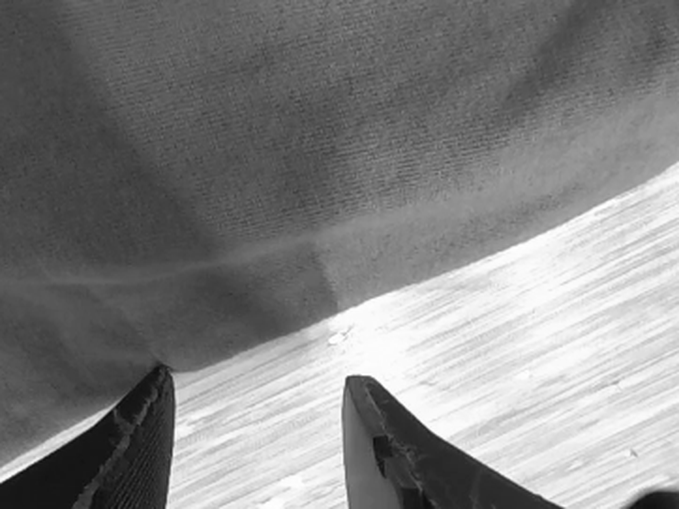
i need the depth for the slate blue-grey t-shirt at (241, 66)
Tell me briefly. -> 4.4 inches, roughly.
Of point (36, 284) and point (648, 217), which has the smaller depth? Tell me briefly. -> Should be point (36, 284).
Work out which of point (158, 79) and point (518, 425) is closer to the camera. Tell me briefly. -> Should be point (158, 79).
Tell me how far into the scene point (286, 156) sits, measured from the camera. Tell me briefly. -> It's roughly 4.7 inches from the lens.
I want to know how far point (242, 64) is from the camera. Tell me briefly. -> I'd estimate 4.4 inches.
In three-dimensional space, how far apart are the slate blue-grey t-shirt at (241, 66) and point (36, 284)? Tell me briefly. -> Roughly 1.9 inches in a straight line.
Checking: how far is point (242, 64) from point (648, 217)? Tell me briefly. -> Just about 4.2 inches.
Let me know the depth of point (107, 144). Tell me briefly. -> The depth is 4.3 inches.
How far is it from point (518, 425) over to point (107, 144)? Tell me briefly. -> Just about 5.9 inches.
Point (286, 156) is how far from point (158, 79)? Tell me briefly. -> About 0.9 inches.
